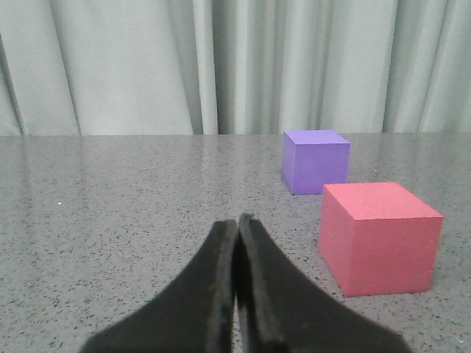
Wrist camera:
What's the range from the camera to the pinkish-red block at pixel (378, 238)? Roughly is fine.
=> 23 centimetres, roughly.
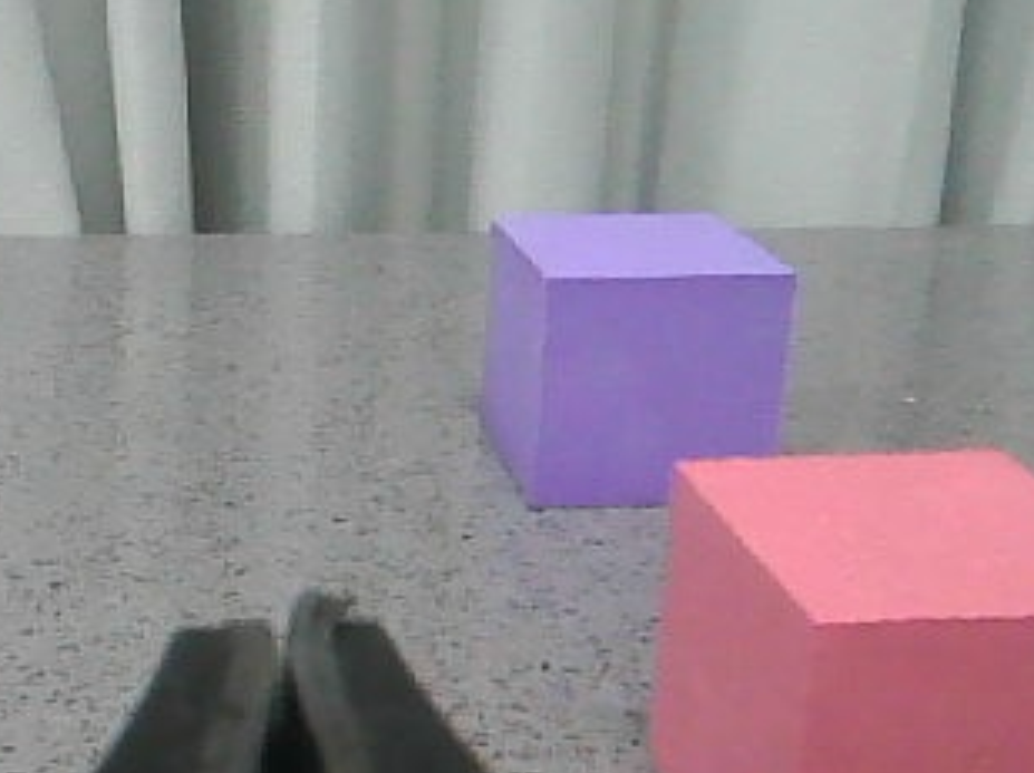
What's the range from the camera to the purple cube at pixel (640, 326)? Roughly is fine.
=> 39 centimetres, roughly.
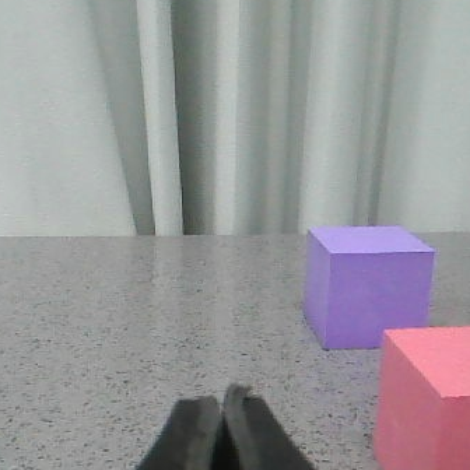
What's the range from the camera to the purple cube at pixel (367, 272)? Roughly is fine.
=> 39 centimetres, roughly.
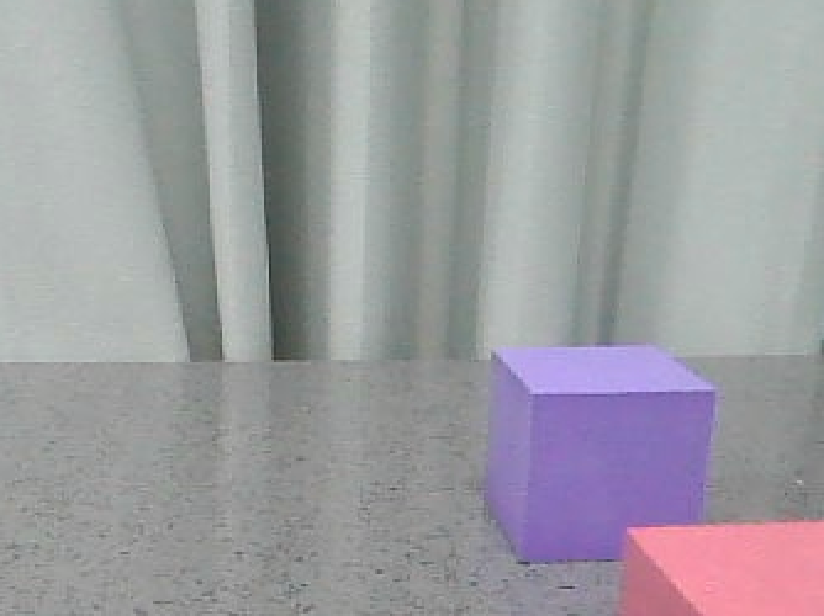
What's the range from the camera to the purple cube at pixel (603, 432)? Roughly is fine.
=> 39 centimetres, roughly.
